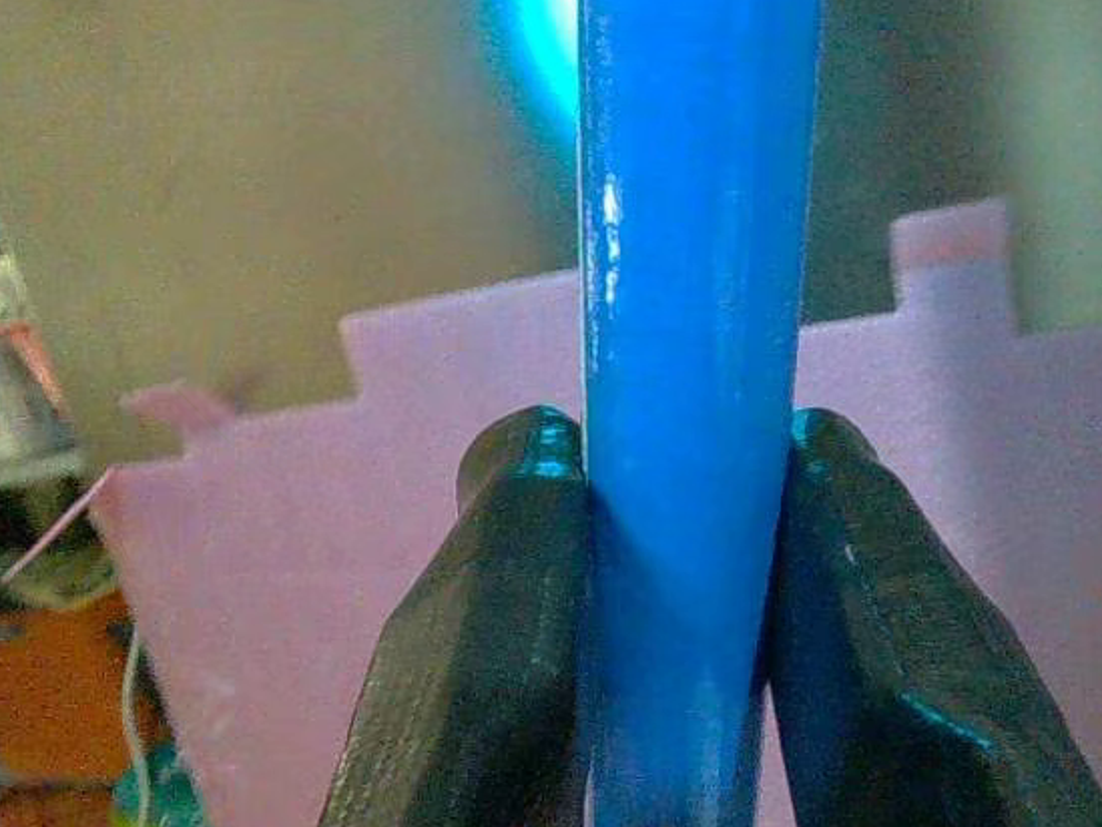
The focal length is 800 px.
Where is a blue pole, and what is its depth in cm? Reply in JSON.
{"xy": [697, 23], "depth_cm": 6.8}
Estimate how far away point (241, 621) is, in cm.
40.2
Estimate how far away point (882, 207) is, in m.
0.28
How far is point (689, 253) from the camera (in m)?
0.07
